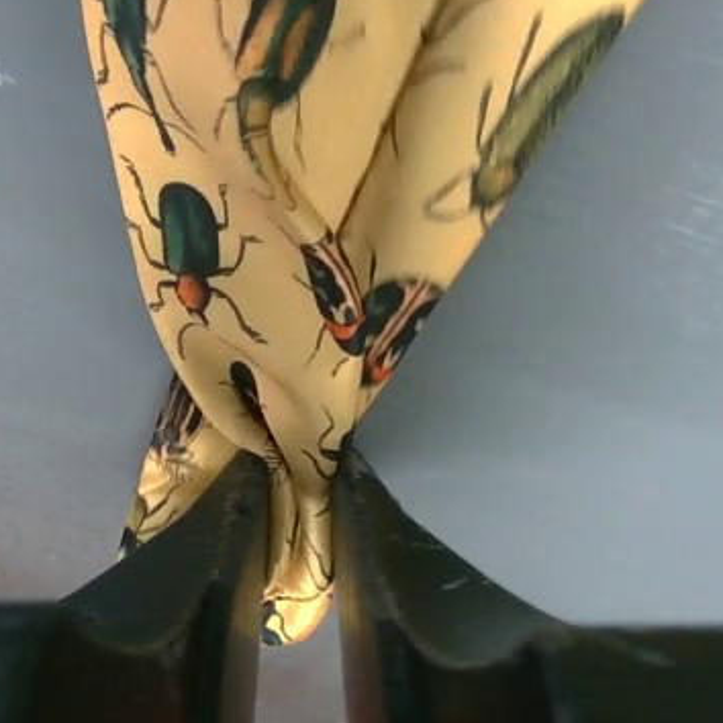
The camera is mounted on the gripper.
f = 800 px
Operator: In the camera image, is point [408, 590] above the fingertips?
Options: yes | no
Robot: no
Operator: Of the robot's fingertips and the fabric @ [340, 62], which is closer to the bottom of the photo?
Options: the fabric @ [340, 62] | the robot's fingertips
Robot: the robot's fingertips
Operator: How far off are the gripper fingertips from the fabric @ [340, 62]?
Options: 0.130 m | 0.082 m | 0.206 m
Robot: 0.082 m
